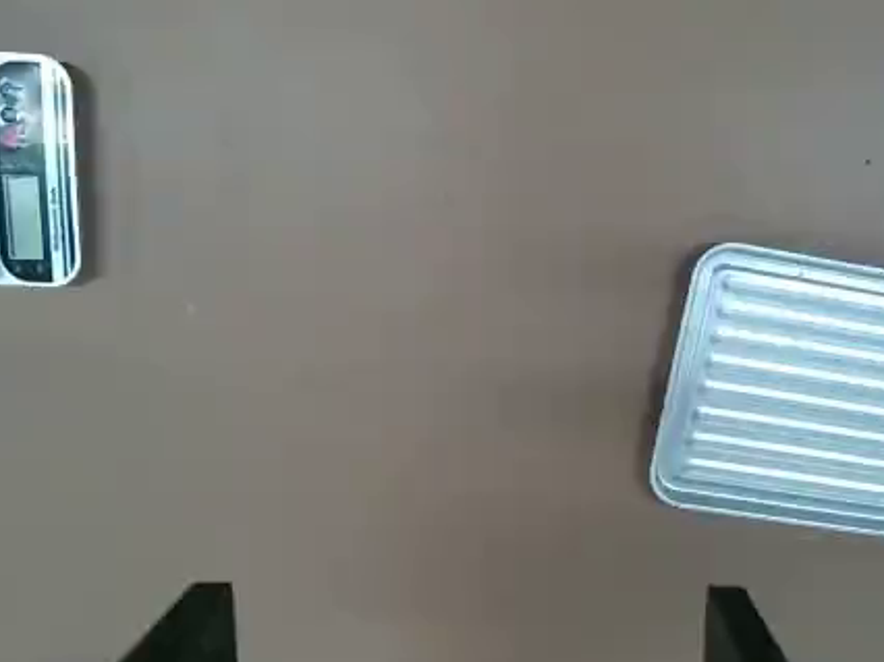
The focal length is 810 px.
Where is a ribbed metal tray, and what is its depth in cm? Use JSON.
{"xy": [839, 389], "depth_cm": 59.9}
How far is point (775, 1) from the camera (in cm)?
54.4
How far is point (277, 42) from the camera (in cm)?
52.8
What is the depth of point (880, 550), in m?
0.631
